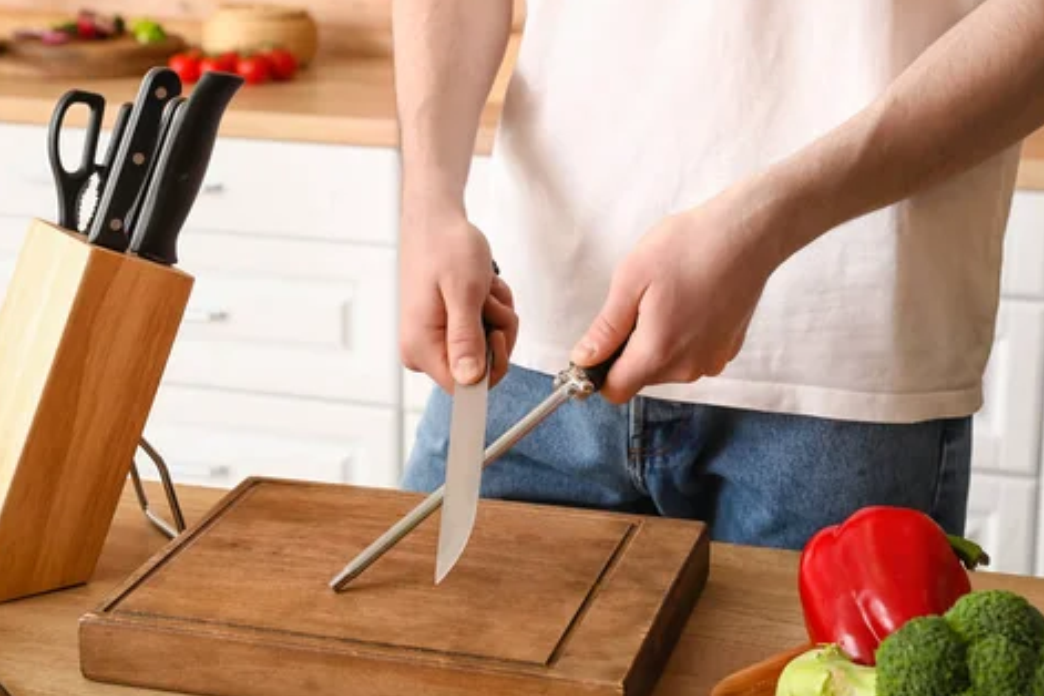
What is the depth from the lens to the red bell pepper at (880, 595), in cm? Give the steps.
Opposite edges: (810, 643), (959, 537)
True size across the line of sight ≈ 9.4 cm
Apparent size = √((959 - 810)² + (643 - 537)²) = 183 px
Focal length ≈ 1740 px
Distance = focal length × true size / apparent size = 1740 × 9.4 / 183 = 89.4 cm
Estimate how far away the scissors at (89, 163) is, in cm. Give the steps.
Opposite edges: (101, 95), (59, 225)
True size across the line of sight ≈ 8.5 cm
Apparent size = √((101 - 59)² + (225 - 95)²) = 137 px
Distance = focal length × true size / apparent size = 1740 × 8.5 / 137 = 108.0 cm
